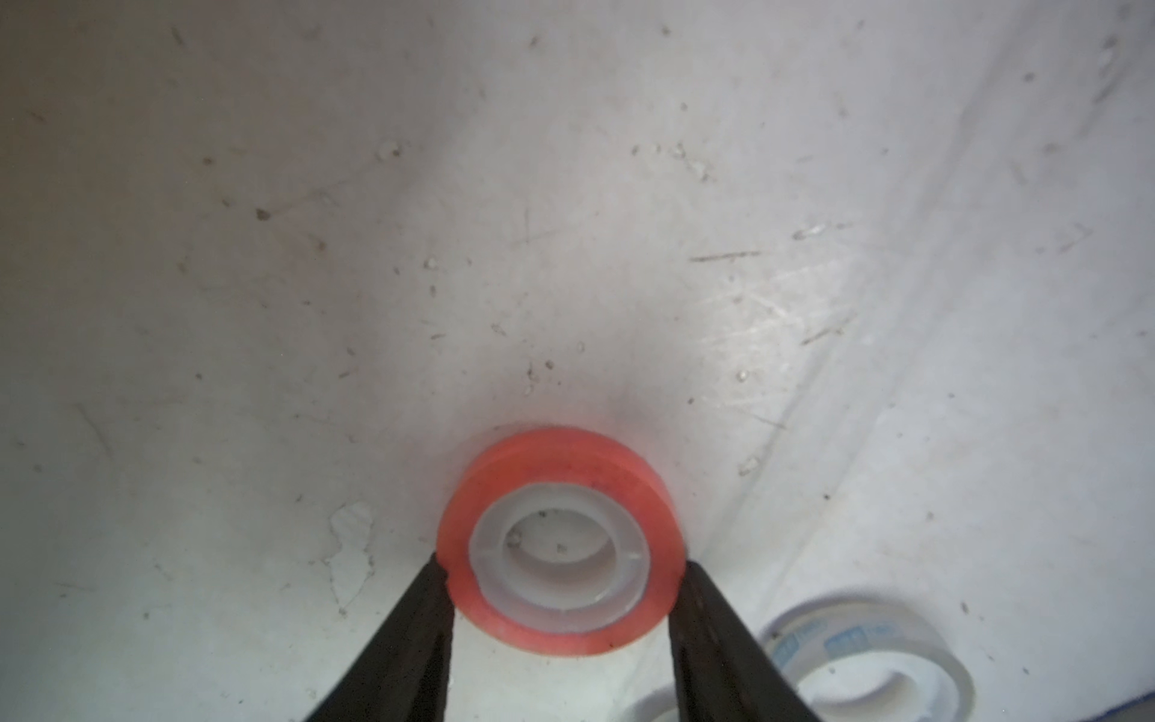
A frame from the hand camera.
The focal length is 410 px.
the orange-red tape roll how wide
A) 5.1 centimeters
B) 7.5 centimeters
A) 5.1 centimeters
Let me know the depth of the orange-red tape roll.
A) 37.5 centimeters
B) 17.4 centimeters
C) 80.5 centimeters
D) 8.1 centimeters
D) 8.1 centimeters
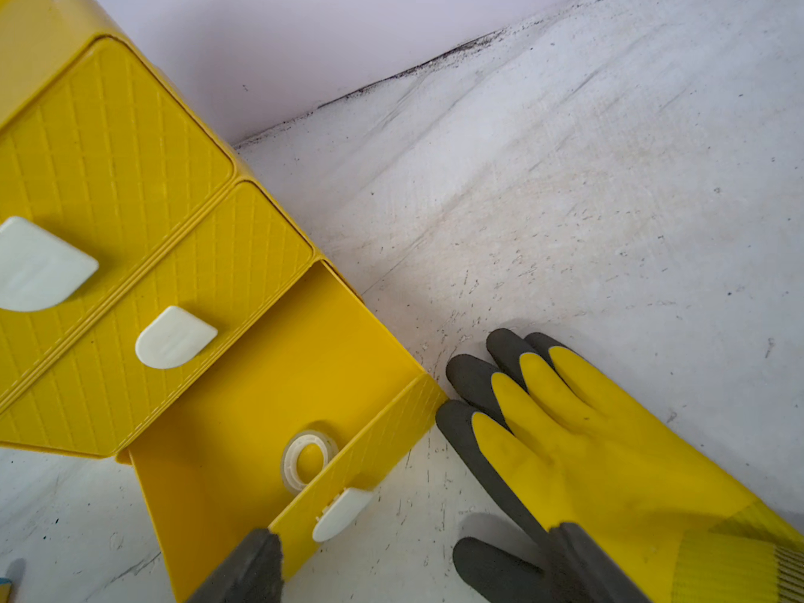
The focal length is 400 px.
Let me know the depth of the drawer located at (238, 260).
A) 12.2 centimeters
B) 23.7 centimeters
B) 23.7 centimeters
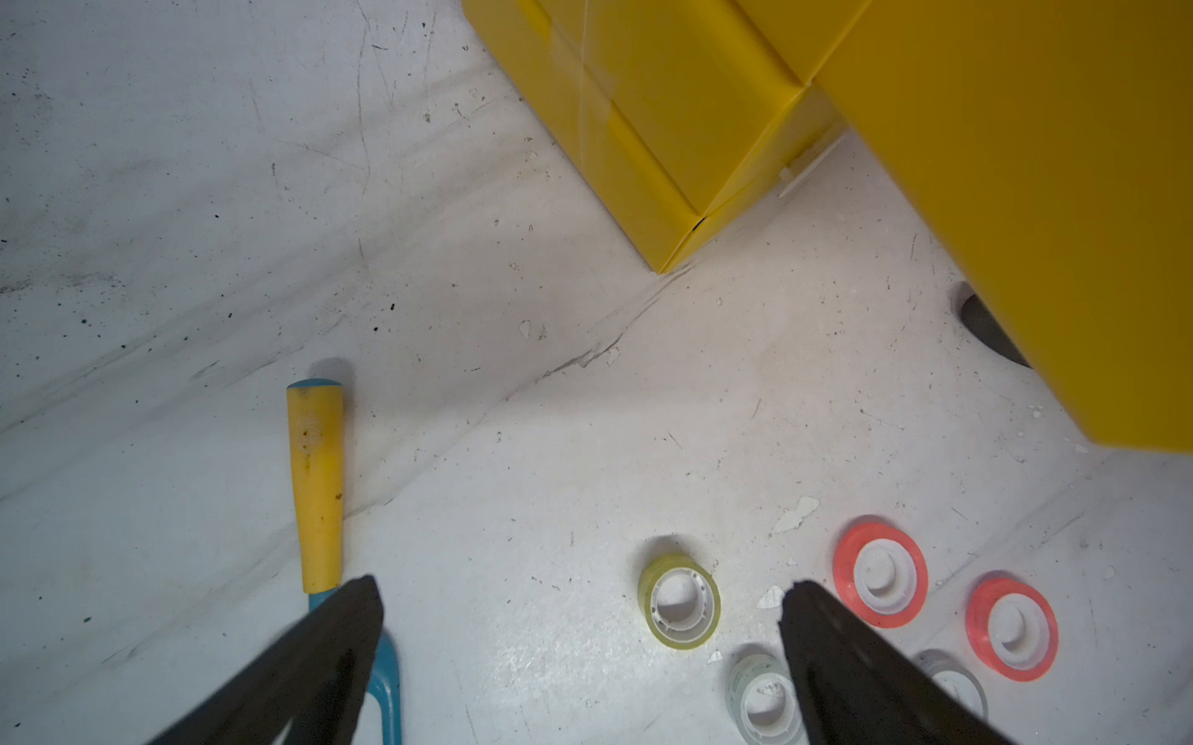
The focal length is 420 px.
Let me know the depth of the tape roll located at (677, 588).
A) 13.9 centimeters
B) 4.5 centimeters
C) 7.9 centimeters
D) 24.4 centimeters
D) 24.4 centimeters
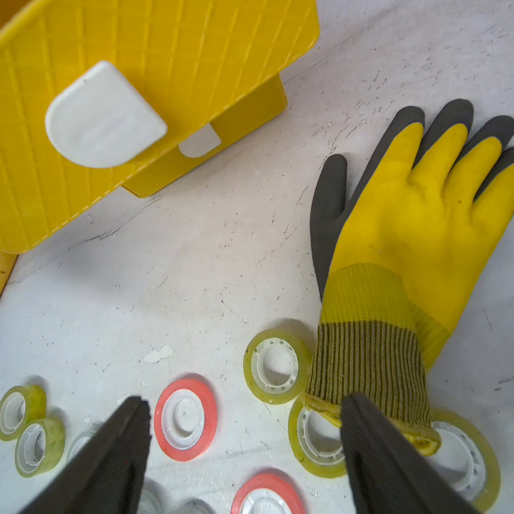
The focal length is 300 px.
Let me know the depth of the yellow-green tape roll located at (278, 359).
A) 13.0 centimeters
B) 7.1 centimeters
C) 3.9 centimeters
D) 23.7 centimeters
D) 23.7 centimeters
